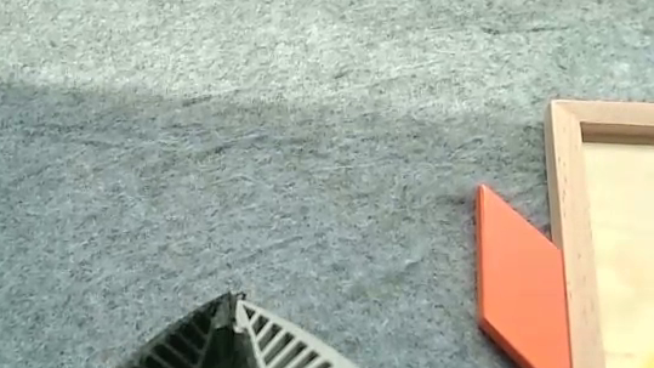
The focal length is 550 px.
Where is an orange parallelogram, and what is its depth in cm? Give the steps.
Location: (521, 290)
Edges: (477, 299), (564, 292)
Size in pixels = √((564 − 477)² + (299 − 292)²) = 87 px
Real size ≈ 2.6 cm
Distance from the camera = focal length × real size ÷ size in pixels = 550 × 2.6 ÷ 87 = 16.4 cm
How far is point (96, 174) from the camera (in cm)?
21.7
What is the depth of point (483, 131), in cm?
20.7
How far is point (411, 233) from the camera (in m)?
0.194
